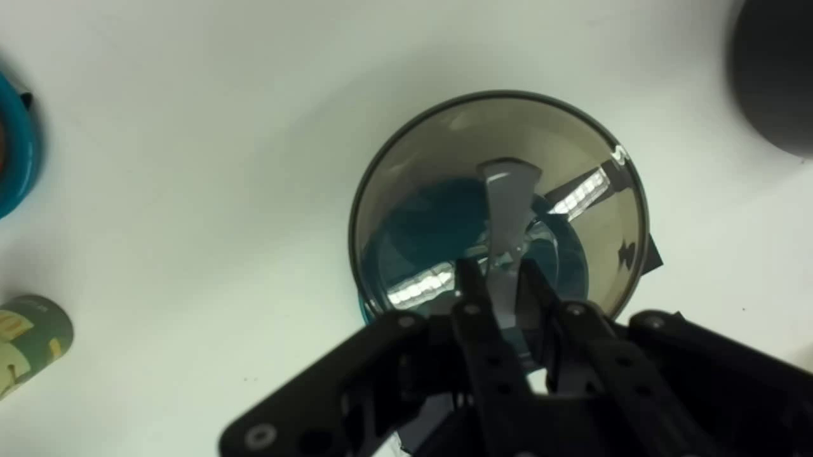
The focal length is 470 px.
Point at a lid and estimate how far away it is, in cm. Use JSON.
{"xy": [500, 183], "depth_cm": 16.1}
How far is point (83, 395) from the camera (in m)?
0.290
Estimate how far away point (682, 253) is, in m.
0.252
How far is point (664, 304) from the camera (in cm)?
26.2
